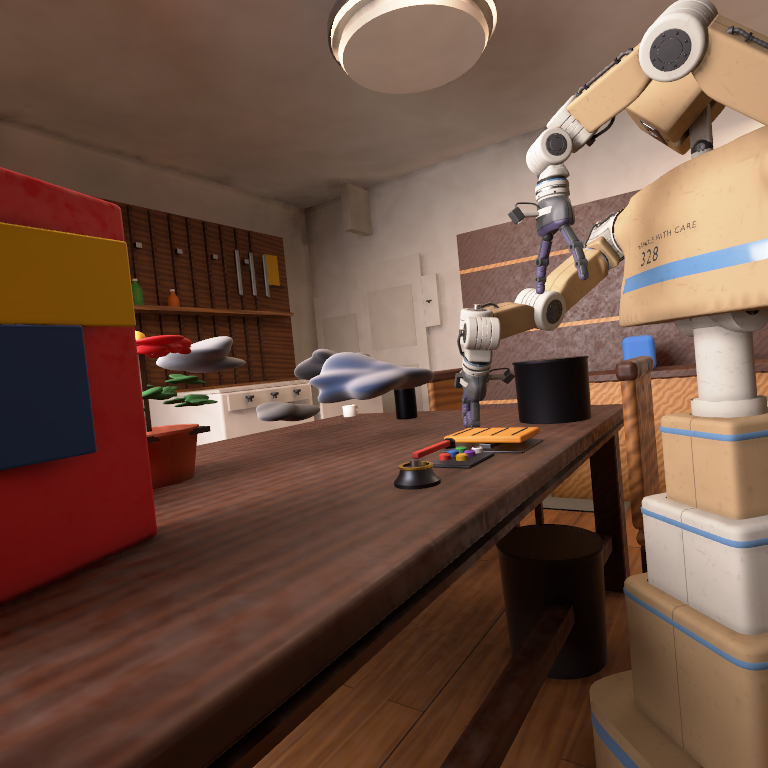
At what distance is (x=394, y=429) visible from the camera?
2017mm

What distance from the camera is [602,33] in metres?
3.437

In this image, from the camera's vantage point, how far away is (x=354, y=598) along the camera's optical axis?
563mm

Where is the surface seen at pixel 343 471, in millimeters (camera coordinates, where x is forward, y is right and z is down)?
(1273, -101, 218)

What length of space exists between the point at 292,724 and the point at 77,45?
390.6cm

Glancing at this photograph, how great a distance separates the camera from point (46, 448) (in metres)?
0.667

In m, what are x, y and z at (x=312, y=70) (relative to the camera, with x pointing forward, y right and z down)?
(3.537, -0.495, -2.171)

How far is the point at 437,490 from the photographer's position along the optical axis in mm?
994

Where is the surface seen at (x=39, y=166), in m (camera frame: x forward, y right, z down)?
(3.948, -2.662, -1.681)

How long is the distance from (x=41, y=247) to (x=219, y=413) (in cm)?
258.1

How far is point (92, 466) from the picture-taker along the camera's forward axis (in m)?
0.756

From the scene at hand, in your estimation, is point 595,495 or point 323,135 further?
point 323,135

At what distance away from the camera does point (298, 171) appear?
17.274 ft

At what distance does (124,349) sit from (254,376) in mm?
4486

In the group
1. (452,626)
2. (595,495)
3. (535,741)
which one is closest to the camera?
(535,741)

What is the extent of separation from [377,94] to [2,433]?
4.039m

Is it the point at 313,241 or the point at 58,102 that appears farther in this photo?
the point at 313,241

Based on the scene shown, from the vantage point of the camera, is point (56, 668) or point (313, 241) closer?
point (56, 668)

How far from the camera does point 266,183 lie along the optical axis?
5505 millimetres

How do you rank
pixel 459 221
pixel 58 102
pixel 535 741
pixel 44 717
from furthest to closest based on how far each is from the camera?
pixel 459 221 → pixel 58 102 → pixel 535 741 → pixel 44 717

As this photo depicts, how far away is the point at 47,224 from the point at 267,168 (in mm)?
4851

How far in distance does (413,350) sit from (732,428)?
4.764 metres

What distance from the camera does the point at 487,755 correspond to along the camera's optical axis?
39.02 inches
